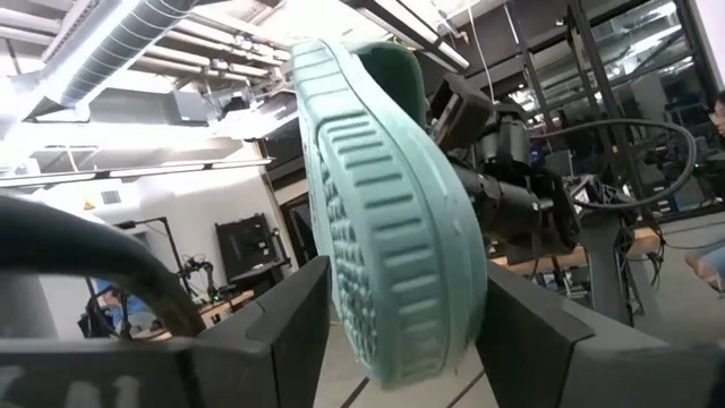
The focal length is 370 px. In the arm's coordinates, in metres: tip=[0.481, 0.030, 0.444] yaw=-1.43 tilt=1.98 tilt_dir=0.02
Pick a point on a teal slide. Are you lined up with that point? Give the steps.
Teal slide: pixel (399, 238)
Where the gripper would land, going straight down: (398, 271)
Gap right in the image ≈ 0.000 m
Gap up in the image ≈ -0.034 m, ignoring height (the point only appears above the landing spot because of the viewpoint)
Image right, in the arm's axes = (cos(yaw), sin(yaw)) = (cos(-1.43), sin(-1.43)) = (0.140, -0.990)
Image up, in the arm's axes = (-sin(yaw), cos(yaw)) = (0.990, 0.140)
Move = gap right * image right + gap up * image up = 0.000 * (0.140, -0.990) + (-0.034) * (0.990, 0.140) = (-0.034, -0.005) m
New position = tip + move = (0.481, 0.030) + (-0.034, -0.005) = (0.447, 0.025) m
Length of the move = sqrt((-0.034)^2 + (-0.005)^2) = 0.034 m
Lined up (within 0.02 m)? 0.034 >= 0.02, so no
